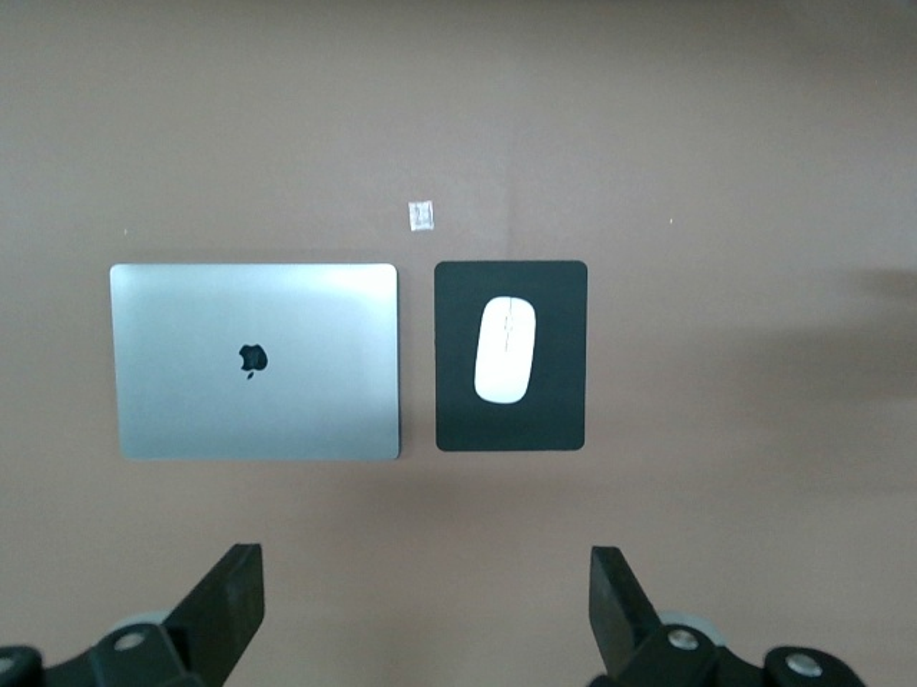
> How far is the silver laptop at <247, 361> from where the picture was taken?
59.2 cm.
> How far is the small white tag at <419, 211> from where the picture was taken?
58.7 cm.
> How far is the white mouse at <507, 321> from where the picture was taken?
59.9 cm.
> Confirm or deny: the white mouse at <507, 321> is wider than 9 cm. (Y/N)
N.
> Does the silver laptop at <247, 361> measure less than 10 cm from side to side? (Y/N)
N.
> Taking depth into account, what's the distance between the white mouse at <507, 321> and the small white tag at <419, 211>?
15.0 cm.
